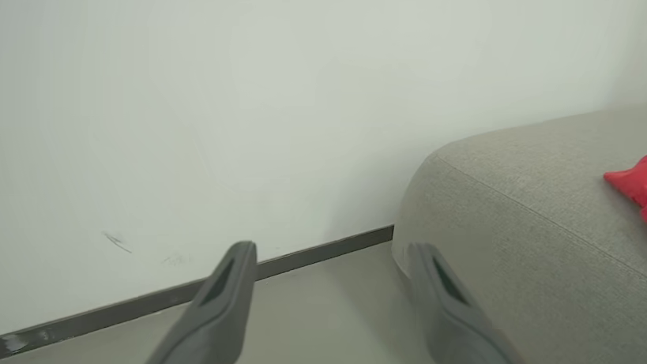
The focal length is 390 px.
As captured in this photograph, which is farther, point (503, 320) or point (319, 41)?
point (319, 41)

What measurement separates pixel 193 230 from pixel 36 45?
14.64 inches

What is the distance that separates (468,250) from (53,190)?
25.56 inches

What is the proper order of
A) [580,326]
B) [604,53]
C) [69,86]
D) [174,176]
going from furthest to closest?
[604,53] → [174,176] → [69,86] → [580,326]

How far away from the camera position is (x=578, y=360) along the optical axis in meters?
0.412

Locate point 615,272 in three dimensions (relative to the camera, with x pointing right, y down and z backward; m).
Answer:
(0.322, 0.099, -0.391)

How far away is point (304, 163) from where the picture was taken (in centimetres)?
79.0

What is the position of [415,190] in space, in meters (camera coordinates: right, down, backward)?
(0.163, 0.016, -0.671)

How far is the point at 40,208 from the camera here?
2.011ft

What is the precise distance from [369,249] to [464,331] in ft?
3.015

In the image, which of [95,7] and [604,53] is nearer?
[95,7]

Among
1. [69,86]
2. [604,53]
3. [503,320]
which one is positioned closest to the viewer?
[503,320]

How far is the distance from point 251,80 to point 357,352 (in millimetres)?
527

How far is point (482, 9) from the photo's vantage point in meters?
0.809

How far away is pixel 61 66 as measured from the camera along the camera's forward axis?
1.827 ft

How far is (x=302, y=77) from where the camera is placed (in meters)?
0.713

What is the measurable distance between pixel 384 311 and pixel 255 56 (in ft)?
1.808

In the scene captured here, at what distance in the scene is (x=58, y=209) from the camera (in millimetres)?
625

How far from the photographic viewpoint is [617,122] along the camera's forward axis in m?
0.679

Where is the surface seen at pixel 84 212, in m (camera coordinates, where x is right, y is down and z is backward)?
(-0.396, 0.050, -0.644)

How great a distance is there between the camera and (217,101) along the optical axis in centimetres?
66.8

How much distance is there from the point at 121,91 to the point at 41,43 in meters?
0.109

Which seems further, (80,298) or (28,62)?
(80,298)
